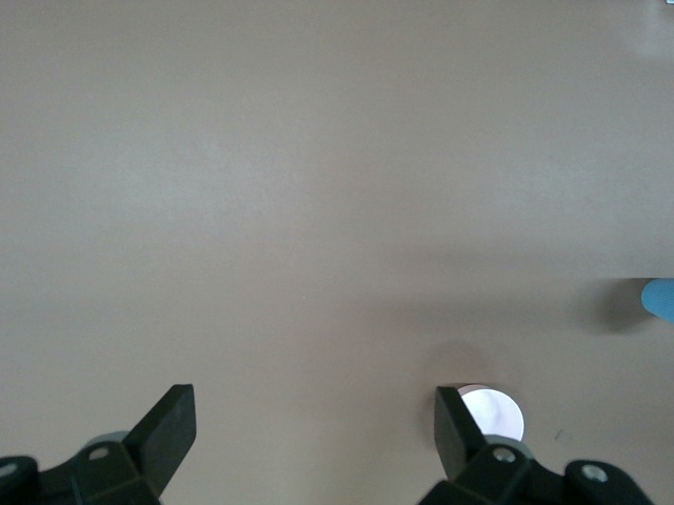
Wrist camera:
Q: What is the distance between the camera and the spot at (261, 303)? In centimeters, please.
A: 61.4
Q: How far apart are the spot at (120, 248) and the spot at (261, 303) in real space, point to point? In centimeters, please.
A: 22.4
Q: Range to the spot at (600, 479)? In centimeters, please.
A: 9.2
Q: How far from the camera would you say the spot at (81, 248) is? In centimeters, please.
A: 60.2
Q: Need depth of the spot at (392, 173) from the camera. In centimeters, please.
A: 59.5
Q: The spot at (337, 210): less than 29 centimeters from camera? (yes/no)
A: No
